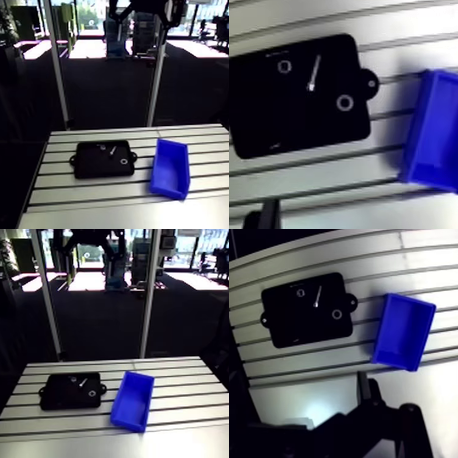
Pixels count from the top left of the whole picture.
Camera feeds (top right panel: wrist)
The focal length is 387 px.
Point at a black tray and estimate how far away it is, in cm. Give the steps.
Pixel: (268, 130)
Opposite edges: (286, 44), (305, 149)
Apparent span = √((305 - 286)² + (149 - 44)²) = 107 px
Physical span ≈ 15.2 cm
Depth = focal length × physical span / apparent span = 387 × 15.2 / 107 = 55.0 cm
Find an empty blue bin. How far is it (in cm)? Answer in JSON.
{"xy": [452, 130], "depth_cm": 53.8}
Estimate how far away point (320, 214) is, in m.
0.592
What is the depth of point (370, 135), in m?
0.540
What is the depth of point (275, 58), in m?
0.521
